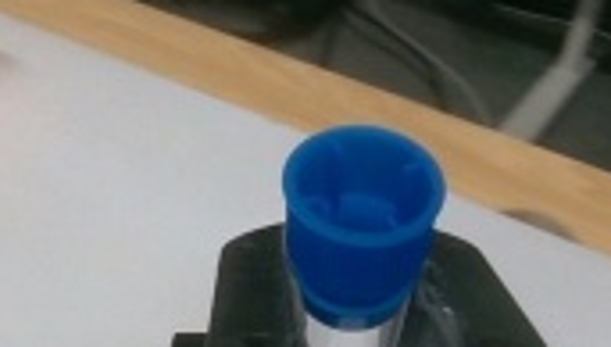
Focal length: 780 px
Q1. What distance separates pixel (216, 44) from the camera?
A1. 55.0 cm

Q2. Pixel (448, 55) vs pixel (101, 305), which is nearer the lens?
A2. pixel (101, 305)

Q3. Give me the range from the camera to pixel (530, 44).
A3. 187.3 cm

Q4. Say which is more distant from the camera: pixel (62, 320) or pixel (348, 205).
A4. pixel (62, 320)

Q5. what is distance of pixel (434, 130) to the camera
A5. 48.5 cm

